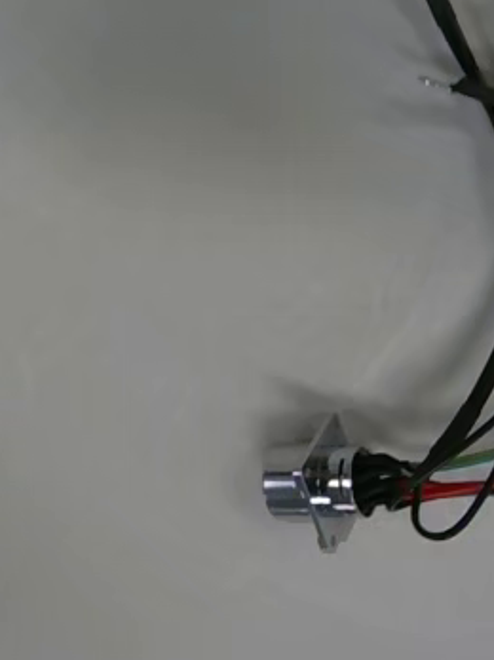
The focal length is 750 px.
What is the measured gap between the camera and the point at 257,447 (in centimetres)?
25.2

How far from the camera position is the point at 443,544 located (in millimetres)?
249

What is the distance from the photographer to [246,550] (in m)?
0.262

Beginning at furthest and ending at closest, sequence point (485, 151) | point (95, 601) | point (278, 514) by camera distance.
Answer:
point (95, 601)
point (278, 514)
point (485, 151)

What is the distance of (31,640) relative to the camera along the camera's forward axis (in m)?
0.288

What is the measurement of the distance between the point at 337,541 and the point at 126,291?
108mm

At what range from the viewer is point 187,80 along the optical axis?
22.7cm

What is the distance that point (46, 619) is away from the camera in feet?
0.933

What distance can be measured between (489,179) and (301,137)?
0.055 metres

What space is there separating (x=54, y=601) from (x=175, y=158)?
175mm

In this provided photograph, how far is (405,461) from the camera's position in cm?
24.4

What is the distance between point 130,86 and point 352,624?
7.73 inches

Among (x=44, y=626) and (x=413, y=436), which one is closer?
(x=413, y=436)

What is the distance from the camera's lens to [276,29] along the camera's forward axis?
21.9 centimetres

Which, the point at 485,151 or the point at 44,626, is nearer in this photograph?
the point at 485,151

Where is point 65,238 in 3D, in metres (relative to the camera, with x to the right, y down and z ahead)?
(-0.060, -0.030, 0.245)

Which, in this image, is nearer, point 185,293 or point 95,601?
point 185,293

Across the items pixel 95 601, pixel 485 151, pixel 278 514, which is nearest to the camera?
pixel 485 151

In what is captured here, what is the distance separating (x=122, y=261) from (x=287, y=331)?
0.058 m

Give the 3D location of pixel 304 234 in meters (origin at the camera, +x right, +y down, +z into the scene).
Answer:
(0.017, -0.029, 0.232)

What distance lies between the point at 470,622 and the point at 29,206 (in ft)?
0.672

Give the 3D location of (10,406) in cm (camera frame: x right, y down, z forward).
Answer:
(-8.6, 2.8, 26.4)

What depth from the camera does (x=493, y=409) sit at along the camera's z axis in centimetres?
23.5
